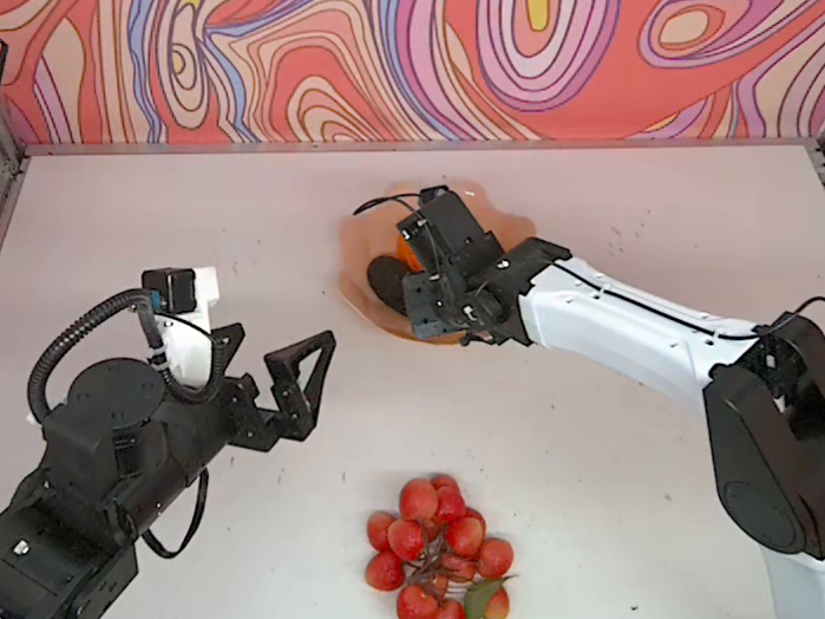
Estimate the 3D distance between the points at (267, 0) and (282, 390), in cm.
64.1
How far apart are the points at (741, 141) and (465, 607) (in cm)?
82.0
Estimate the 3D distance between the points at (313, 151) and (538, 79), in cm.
34.1
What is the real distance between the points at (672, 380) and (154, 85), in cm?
85.6
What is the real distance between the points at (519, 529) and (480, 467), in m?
0.076
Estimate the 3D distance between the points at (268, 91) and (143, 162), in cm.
22.3
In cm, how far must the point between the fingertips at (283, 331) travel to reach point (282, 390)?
10.2
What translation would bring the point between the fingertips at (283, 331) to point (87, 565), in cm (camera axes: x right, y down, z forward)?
-9.2, 11.5, -20.4
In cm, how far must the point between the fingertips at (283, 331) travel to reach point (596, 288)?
25.5
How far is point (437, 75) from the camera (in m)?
1.197
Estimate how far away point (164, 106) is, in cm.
123.2
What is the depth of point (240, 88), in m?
1.210
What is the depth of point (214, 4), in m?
1.107
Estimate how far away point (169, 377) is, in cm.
60.8
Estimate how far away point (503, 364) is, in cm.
101.2
